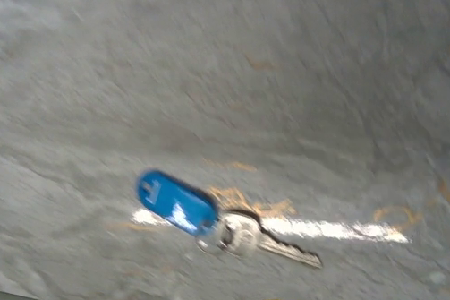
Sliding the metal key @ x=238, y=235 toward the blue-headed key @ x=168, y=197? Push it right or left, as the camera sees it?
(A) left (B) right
(A) left
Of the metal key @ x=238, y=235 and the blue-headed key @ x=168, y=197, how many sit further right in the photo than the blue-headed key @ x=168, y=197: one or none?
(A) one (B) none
(A) one
